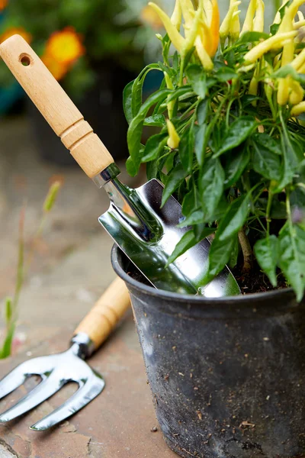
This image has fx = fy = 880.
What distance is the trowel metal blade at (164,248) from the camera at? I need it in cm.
72.6 centimetres, roughly.
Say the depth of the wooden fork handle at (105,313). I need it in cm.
90.5 centimetres or so.
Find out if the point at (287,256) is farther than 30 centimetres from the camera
yes
